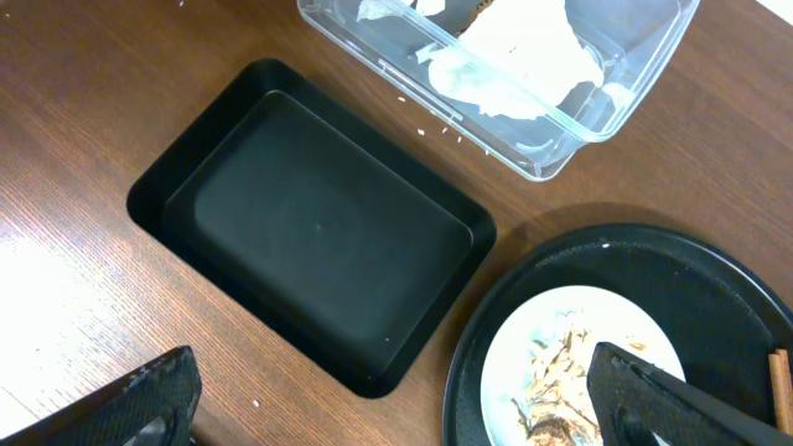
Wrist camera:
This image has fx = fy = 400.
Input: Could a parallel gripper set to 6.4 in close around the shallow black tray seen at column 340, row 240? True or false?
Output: False.
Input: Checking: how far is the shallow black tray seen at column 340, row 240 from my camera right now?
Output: 14.7 in.
